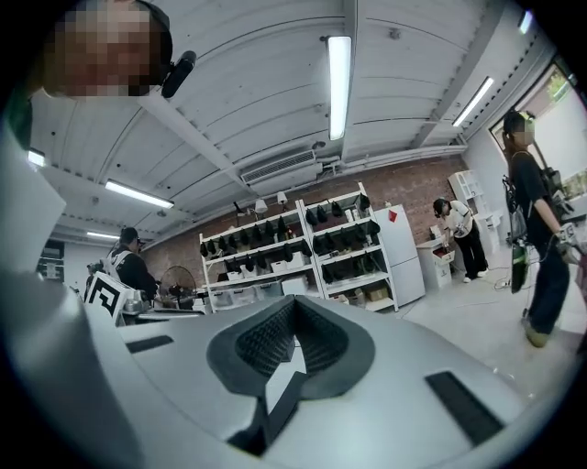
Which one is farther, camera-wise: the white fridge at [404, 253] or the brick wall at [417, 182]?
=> The brick wall
